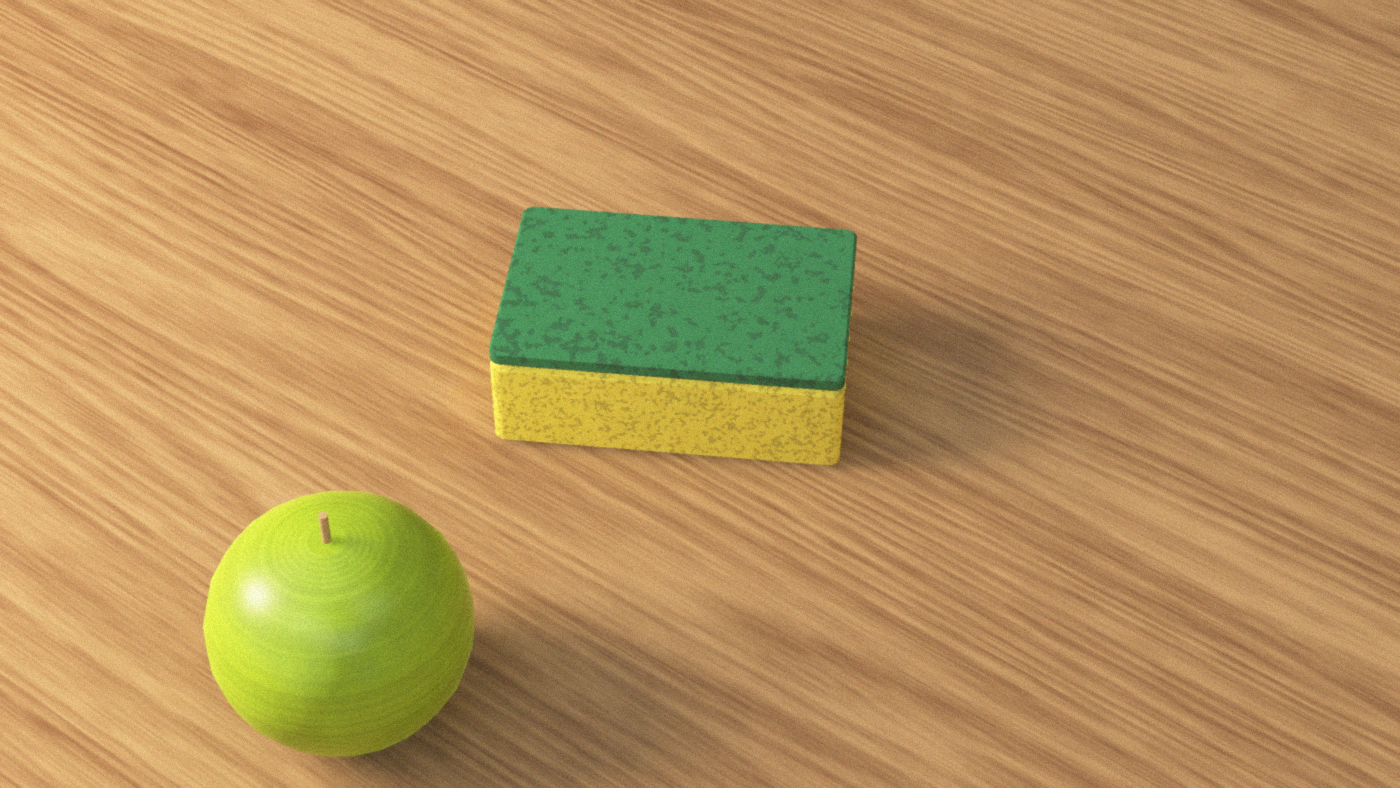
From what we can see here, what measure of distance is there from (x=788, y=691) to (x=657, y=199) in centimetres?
23.0

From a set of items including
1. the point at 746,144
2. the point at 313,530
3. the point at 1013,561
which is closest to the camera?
the point at 313,530

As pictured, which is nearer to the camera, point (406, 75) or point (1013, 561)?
point (1013, 561)

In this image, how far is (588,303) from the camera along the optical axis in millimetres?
711

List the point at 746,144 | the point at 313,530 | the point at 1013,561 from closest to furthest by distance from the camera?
the point at 313,530 → the point at 1013,561 → the point at 746,144

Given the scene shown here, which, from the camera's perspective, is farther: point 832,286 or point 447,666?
point 832,286

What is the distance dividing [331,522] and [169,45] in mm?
341

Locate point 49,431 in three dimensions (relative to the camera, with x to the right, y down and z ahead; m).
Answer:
(-0.213, 0.012, 0.725)

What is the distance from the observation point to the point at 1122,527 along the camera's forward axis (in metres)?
0.698

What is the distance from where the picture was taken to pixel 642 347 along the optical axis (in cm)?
69.6

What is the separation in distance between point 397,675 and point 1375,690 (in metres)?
0.287

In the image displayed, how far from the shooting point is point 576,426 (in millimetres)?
713

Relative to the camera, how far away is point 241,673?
1.954 feet

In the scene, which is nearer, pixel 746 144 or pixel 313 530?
pixel 313 530

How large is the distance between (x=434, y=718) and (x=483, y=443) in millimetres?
111

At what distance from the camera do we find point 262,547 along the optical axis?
602mm

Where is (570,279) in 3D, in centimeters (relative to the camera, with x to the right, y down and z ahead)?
(-4.2, -3.7, 71.9)

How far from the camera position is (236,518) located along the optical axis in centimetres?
69.8

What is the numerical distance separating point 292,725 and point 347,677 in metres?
0.023

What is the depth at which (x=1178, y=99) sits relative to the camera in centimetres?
85.7

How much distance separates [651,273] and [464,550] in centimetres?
11.0

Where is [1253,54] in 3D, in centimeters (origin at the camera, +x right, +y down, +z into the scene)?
(22.0, -13.5, 87.9)

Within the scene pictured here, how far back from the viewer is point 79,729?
2.097 ft
